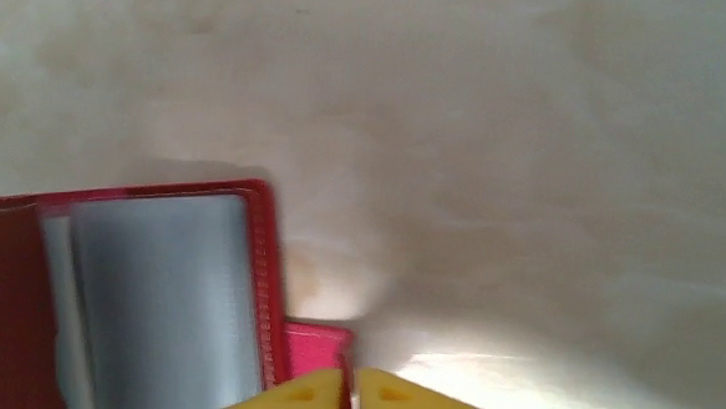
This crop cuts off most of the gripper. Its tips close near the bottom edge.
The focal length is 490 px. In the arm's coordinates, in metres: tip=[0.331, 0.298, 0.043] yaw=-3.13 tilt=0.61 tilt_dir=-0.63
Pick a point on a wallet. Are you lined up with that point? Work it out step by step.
Wallet: pixel (120, 313)
Where the gripper would land if lowered straight down: (412, 339)
Offset right in the image ≈ -0.079 m
Offset up in the image ≈ 0.001 m
Image right, in the arm's axes = (cos(yaw), sin(yaw)) = (cos(-3.13), sin(-3.13)) = (-1.000, -0.012)
Image up, in the arm's axes = (-sin(yaw), cos(yaw)) = (0.012, -1.000)
Move = offset right * image right + offset up * image up = -0.079 * (-1.000, -0.012) + 0.001 * (0.012, -1.000) = (0.079, 0.000) m
Target = tip + move = (0.331, 0.298) + (0.079, 0.000) = (0.410, 0.298) m
Distance to move = sqrt(0.079^2 + 0.000^2) = 0.079 m
Lined up (within 0.02 m)? 0.079 >= 0.02, so no
